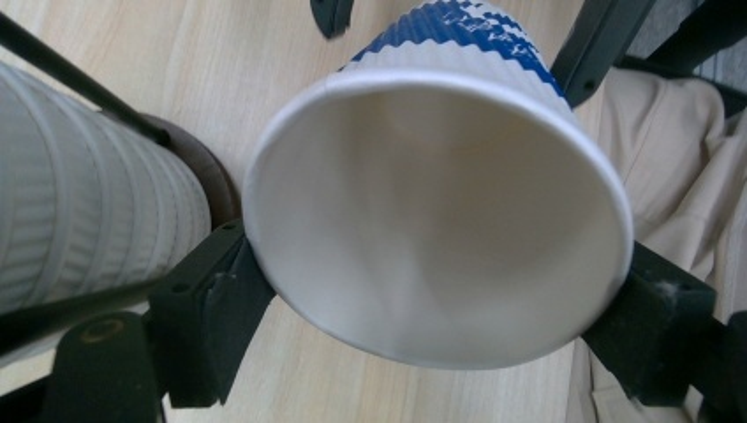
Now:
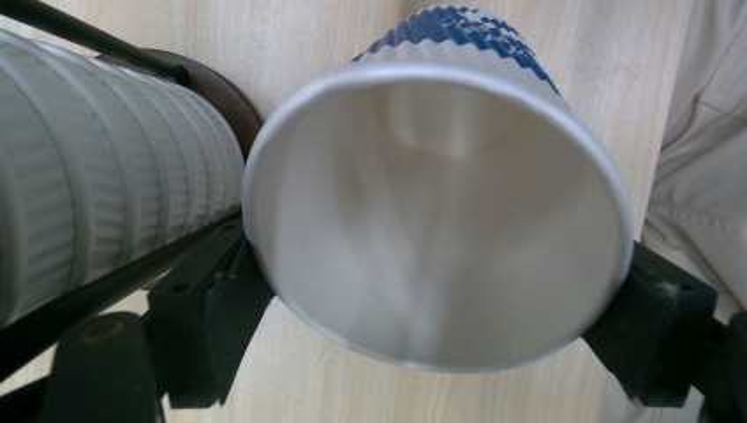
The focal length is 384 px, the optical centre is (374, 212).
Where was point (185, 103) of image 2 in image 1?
[165, 159]
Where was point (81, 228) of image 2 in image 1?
[56, 247]
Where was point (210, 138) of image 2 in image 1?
[184, 193]
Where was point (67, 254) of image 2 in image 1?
[37, 270]
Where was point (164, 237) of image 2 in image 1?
[126, 276]
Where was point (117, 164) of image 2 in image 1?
[99, 196]
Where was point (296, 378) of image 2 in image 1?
out of view
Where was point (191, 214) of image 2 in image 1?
[154, 259]
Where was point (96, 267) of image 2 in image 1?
[57, 291]
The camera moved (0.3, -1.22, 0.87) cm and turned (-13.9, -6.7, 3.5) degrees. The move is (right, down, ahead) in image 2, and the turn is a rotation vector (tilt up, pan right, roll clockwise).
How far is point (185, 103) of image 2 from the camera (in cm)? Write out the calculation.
Match in image 1: (165, 159)
Lens distortion: small
Corrected for the turn = (165, 159) rotated by (13.9, 6.7, -3.5) degrees = (204, 77)
Disparity in y = 77 − 103 = -26 px
Pixels from centre = 77 − 212 = -135 px
Depth = (focal length × move down − pixels from centre × move ahead) / disparity = (384 × (-1.22) − (-135) × 0.87) / (-26) = (-468.48 − (-117.45)) / (-26) = -351.03 / (-26) = 13.5 cm
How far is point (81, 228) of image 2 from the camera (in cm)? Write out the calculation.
Match in image 1: (56, 247)
Lens distortion: small
Corrected for the turn = (56, 247) rotated by (13.9, 6.7, -3.5) degrees = (125, 171)
Disparity in y = 171 − 228 = -57 px
Pixels from centre = 171 − 212 = -41 px
Depth = (focal length × move down − pixels from centre × move ahead) / disparity = (384 × (-1.22) − (-41) × 0.87) / (-57) = (-468.48 − (-35.67)) / (-57) = -432.81 / (-57) = 7.6 cm
